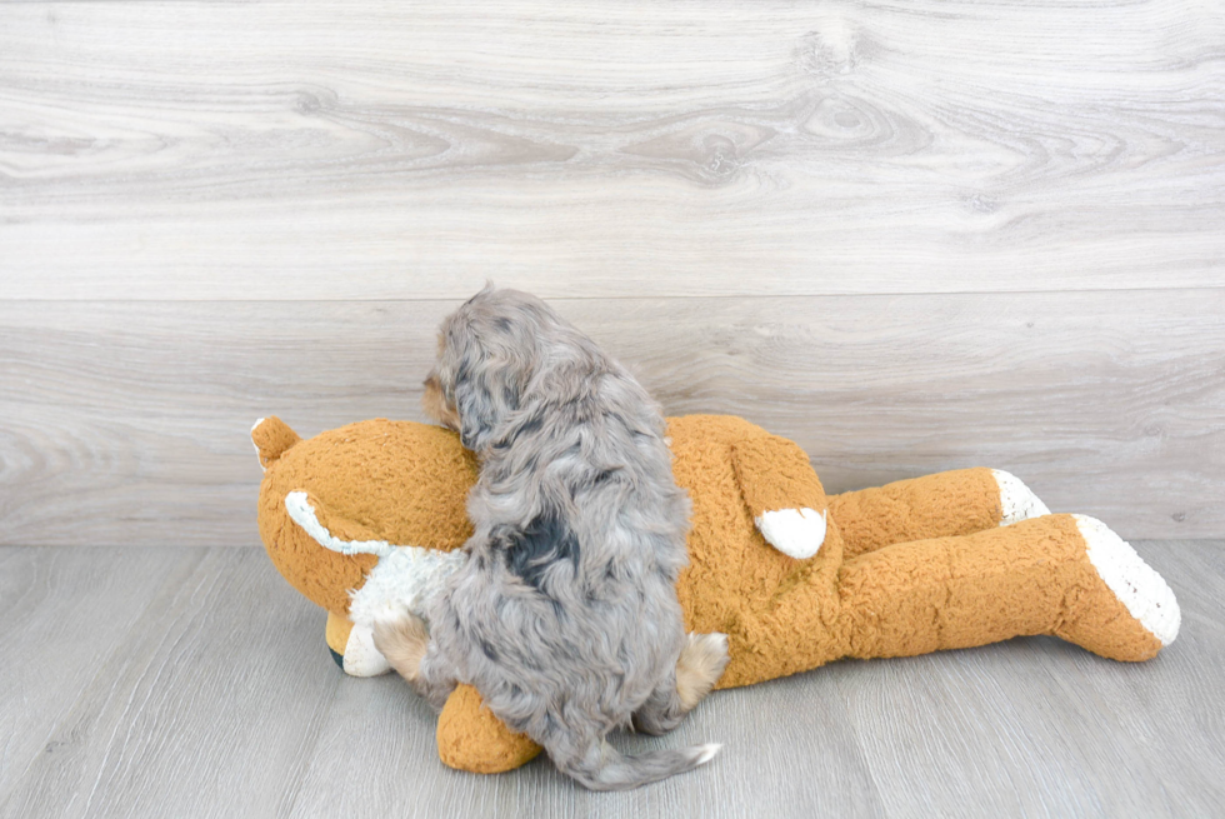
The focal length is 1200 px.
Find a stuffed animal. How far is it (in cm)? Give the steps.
Location: (739, 559)
Opposite edges: (264, 528), (1164, 584)
Span in pixels = √((1164 - 264)² + (584 - 528)²) = 902 px
Actual span ≈ 64.0 cm
Distance from the camera = focal length × actual span / span in pixels = 1200 × 64.0 / 902 = 85.1 cm
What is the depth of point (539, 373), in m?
0.779
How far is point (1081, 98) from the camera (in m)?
0.942
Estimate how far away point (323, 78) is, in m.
0.939
